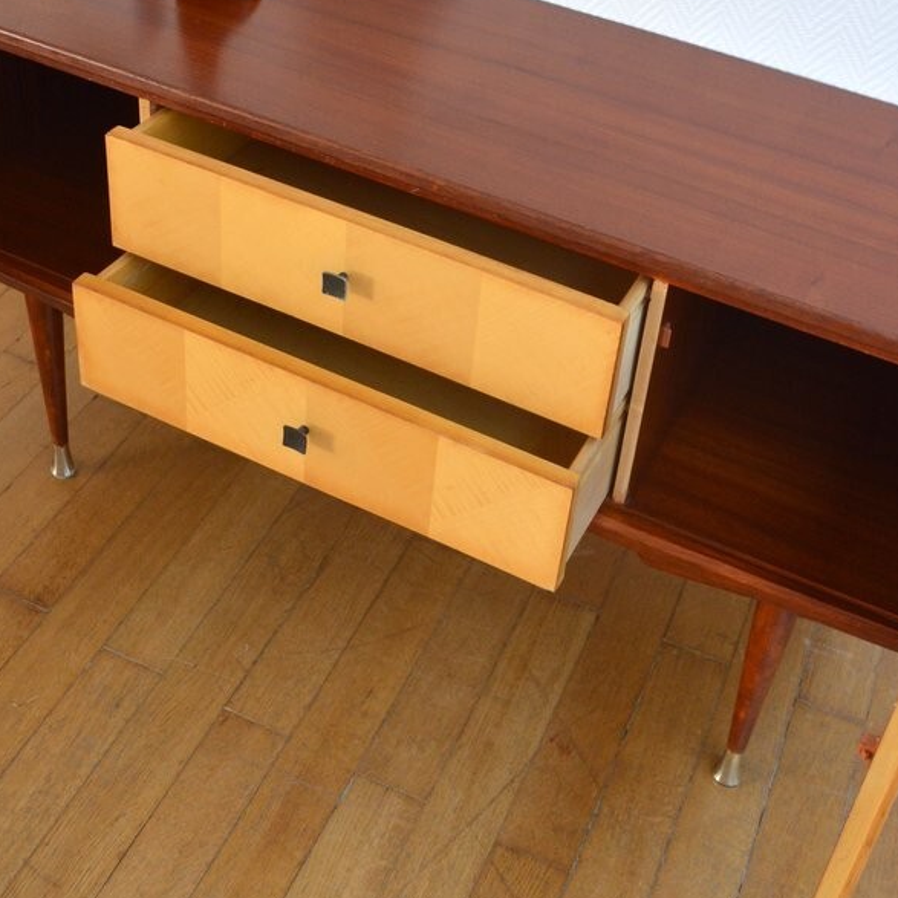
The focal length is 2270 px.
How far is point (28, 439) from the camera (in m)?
2.02
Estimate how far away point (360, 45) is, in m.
1.69
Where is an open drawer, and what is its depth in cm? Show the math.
Pixel: (341, 416)
Endpoints: (75, 306), (589, 522)
Apparent span = sqrt((589 - 75)^2 + (522 - 306)^2) = 558 px
Physical span: about 39.7 cm
Depth = focal length * physical span / apparent span = 2270 * 39.7 / 558 = 161.5 cm
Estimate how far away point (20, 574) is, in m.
1.89
